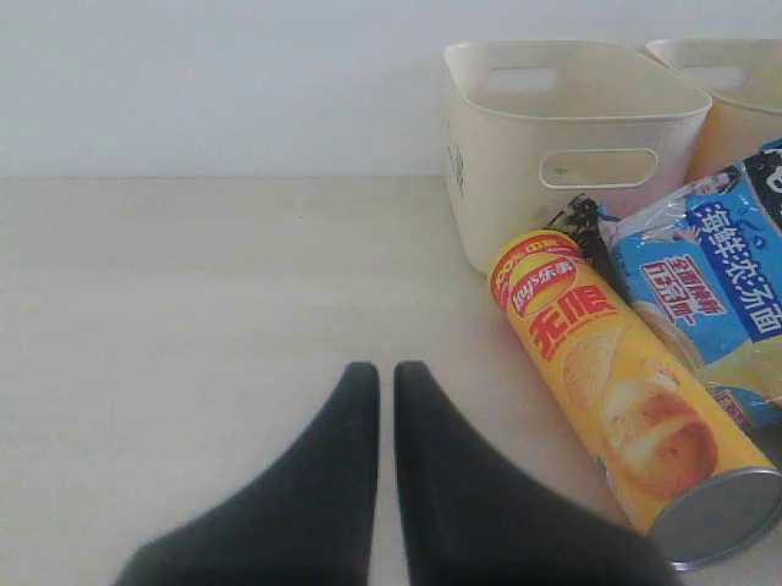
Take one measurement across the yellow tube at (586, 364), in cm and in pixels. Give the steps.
Actual span ≈ 22.3 cm
Edge pixels: (495, 262), (749, 545)
Span in the image = √((749 − 495)² + (545 − 262)²) = 380 px
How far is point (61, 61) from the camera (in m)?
0.629
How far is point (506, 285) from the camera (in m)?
0.424
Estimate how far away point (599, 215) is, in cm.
44.8
